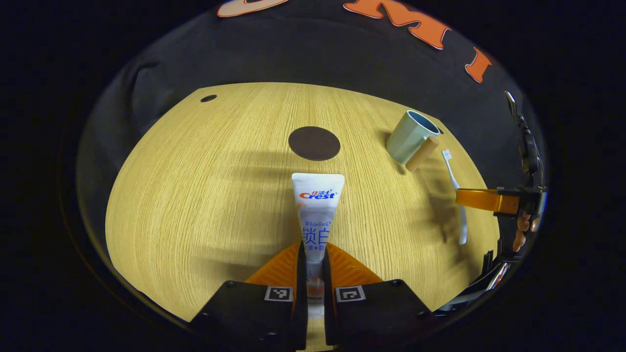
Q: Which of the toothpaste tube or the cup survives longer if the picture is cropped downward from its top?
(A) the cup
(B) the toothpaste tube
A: (B)
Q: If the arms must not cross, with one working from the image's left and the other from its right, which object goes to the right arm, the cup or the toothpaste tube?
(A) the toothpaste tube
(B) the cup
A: (B)
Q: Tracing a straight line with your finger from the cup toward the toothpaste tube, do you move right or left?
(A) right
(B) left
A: (B)
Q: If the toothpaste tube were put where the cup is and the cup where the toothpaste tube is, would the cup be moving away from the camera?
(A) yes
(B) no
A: (B)
